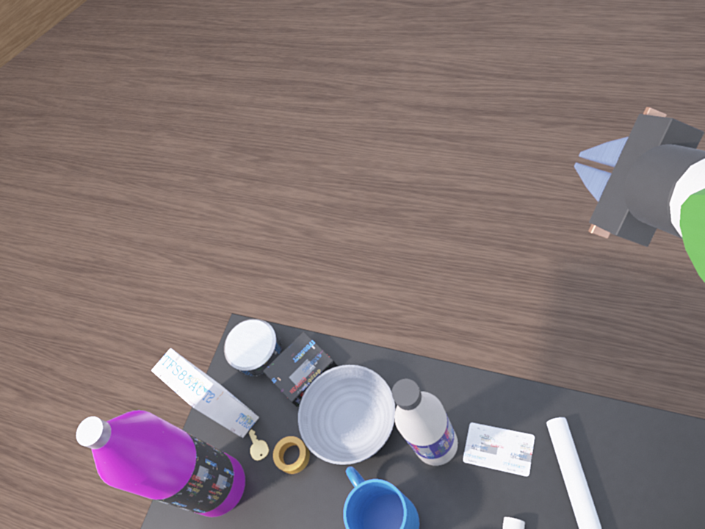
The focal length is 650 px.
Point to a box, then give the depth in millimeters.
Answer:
(204,393), 832 millimeters

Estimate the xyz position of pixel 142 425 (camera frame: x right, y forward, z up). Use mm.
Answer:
(-236, 726, -180)

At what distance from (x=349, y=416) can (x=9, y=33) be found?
3.06 m

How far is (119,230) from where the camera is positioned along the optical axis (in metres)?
2.48

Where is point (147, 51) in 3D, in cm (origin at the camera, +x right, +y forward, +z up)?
(-93.9, 295.7, 97.3)

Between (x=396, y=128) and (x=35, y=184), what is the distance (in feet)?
5.06

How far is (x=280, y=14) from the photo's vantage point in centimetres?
284.5

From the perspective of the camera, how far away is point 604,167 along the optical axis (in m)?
2.08

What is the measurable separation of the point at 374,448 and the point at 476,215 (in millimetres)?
1348

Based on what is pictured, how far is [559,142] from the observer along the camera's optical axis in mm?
2164

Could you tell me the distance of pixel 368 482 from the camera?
31.24 inches

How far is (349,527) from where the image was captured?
0.78 meters

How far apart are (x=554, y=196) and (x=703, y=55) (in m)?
0.73

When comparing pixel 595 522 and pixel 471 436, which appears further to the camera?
pixel 471 436

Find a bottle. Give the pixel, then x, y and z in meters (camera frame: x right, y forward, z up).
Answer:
(163, 463), at (-0.214, 0.731, -0.225)

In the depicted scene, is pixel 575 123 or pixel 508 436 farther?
pixel 575 123

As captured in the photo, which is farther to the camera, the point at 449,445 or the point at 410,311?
the point at 410,311

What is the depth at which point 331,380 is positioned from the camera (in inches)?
37.12

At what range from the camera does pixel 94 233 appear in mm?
2503
